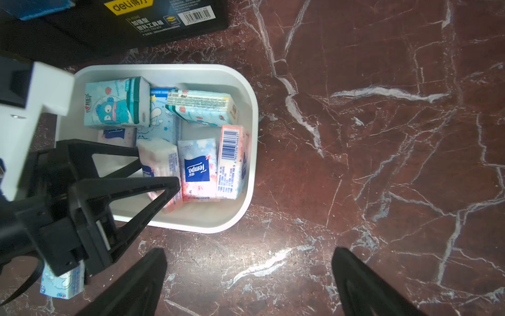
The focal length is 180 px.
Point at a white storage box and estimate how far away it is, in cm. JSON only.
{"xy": [211, 216], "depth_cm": 19.9}
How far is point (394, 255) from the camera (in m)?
0.215
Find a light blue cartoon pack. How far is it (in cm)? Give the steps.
Position in the image: (116, 100)
Edges: (115, 80), (118, 127)
Size in pixels = √((118 − 115)² + (127 − 80)²) = 47 px
Real size ≈ 5.3 cm
Distance from the camera = focal length × real size ÷ size in pixels = 180 × 5.3 ÷ 47 = 20.3 cm
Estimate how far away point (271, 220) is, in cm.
23.8
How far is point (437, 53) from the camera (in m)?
0.213
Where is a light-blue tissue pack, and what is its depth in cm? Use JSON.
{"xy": [163, 128], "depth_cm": 23.1}
